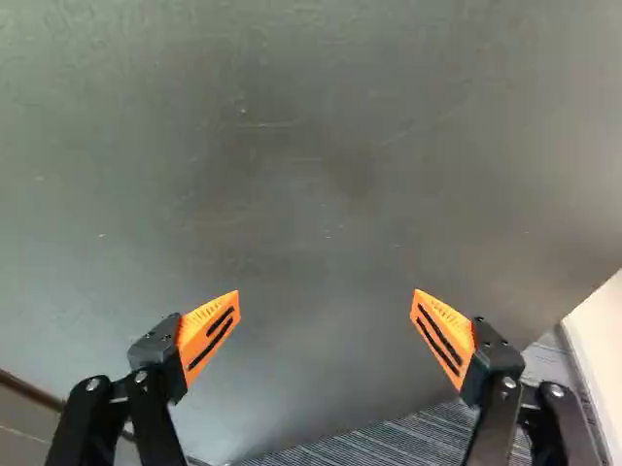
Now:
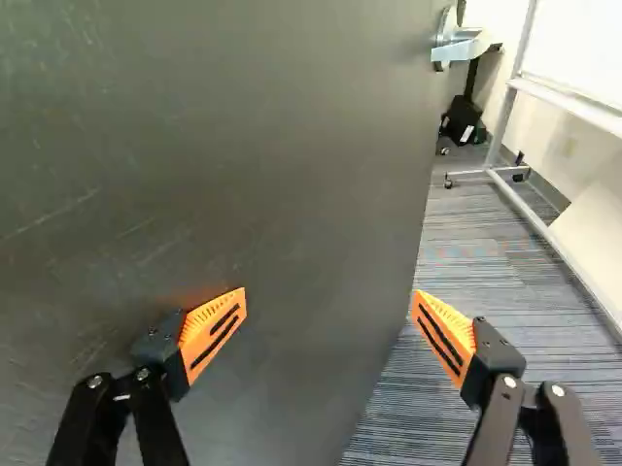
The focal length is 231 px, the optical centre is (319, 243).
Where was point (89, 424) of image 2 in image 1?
on the gripper
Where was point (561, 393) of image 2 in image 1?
on the gripper
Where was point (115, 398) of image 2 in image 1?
on the gripper
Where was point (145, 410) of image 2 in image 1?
on the gripper
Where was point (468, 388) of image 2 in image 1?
on the gripper
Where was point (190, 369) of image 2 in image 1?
on the gripper
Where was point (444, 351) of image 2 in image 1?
on the gripper
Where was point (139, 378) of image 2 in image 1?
on the gripper
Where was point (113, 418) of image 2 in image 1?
on the gripper
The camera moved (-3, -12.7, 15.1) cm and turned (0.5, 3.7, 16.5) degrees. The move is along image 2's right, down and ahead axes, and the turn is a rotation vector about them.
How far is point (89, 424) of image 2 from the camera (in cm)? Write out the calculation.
Same point in image 1: it moves with the camera, so can't triangulate
Estimated depth ≈ 8.3 cm
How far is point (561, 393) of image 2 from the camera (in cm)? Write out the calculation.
Same point in image 1: it moves with the camera, so can't triangulate
Estimated depth ≈ 9.3 cm
